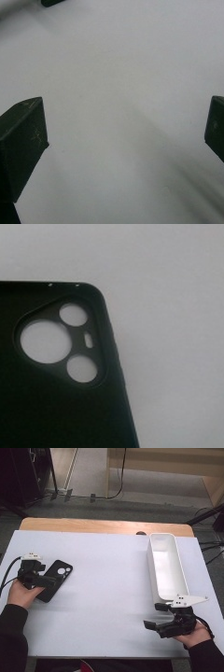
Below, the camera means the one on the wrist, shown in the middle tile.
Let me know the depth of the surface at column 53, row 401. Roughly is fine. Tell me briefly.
The surface at column 53, row 401 lies at roughly 5 inches from the camera.
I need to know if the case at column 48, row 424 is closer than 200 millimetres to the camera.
Yes.
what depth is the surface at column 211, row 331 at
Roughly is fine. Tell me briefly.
The camera sees the surface at column 211, row 331 at a depth of 8 inches.
